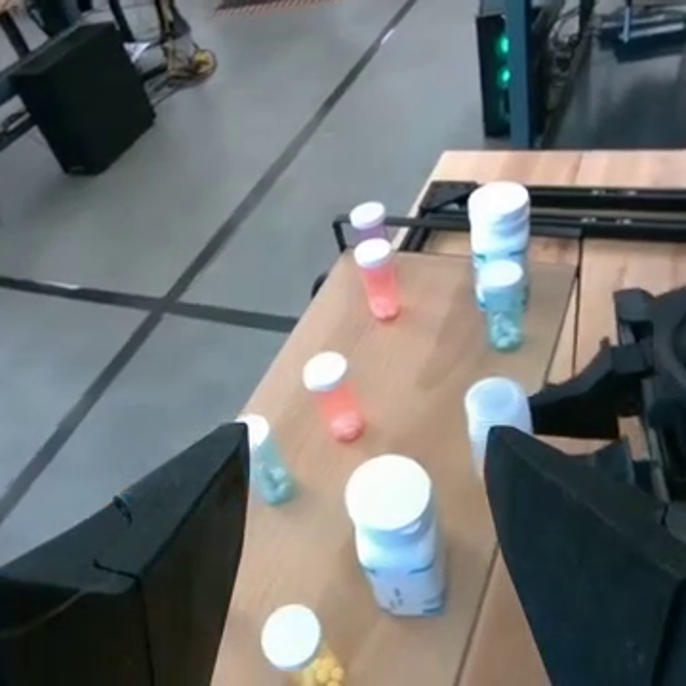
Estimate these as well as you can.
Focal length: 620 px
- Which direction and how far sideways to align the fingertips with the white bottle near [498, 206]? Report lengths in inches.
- 4.1 inches to the right.
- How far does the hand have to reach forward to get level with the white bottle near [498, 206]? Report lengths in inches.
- 12.3 inches.
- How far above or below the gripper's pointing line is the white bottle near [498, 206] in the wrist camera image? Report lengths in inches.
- 0.2 inches up.
